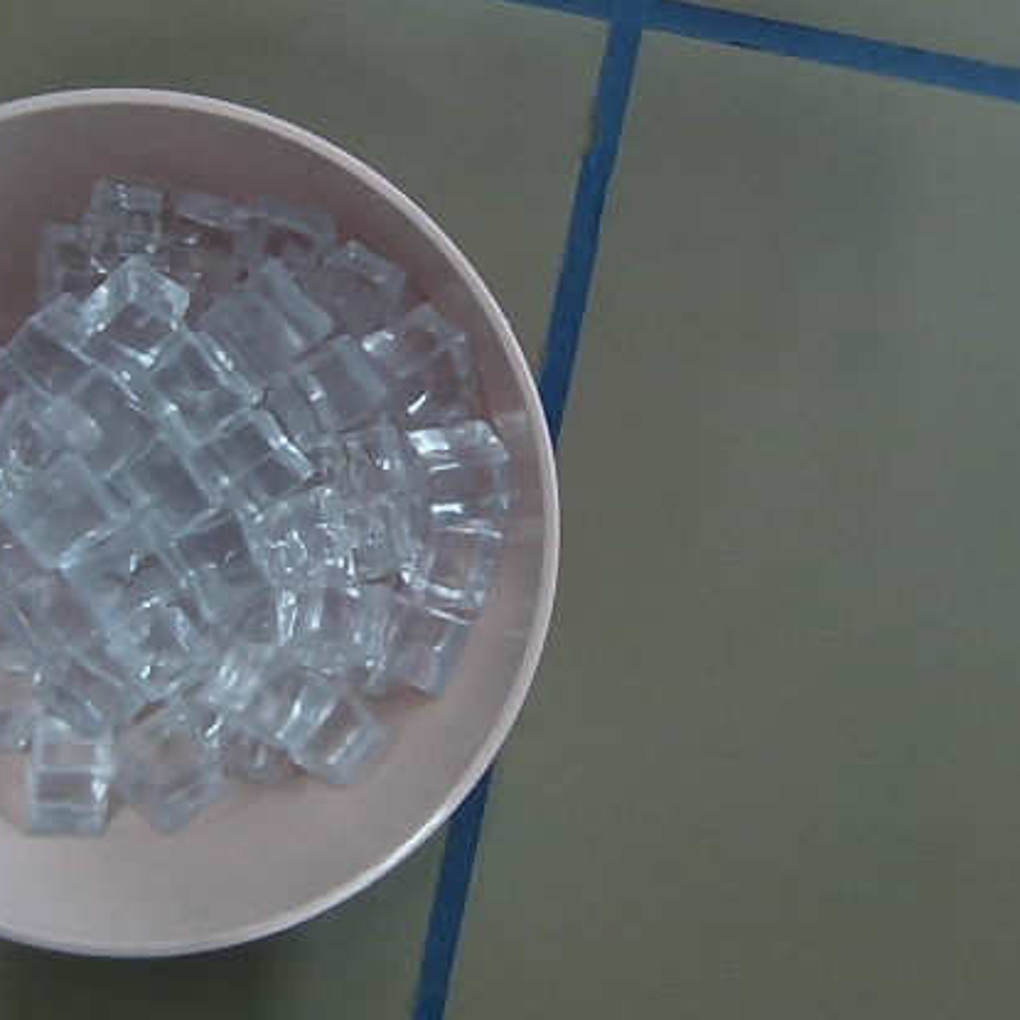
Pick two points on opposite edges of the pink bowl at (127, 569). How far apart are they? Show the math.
True span ≈ 20.1 cm
Edge pixels: (127, 89), (127, 954)
Span in the image = 954 - 89 = 865 px
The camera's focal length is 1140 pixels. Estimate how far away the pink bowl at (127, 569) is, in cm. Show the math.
Distance from the camera = focal length · true span / span in the image = 1140 · 20.1 / 865 = 26.5 cm
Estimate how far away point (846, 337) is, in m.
0.355
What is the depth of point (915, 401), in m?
0.356
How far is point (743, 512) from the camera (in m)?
0.357
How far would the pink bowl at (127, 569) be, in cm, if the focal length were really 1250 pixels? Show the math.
Distance from the camera = focal length · true span / span in the image = 1250 · 20.1 / 865 = 29.0 cm
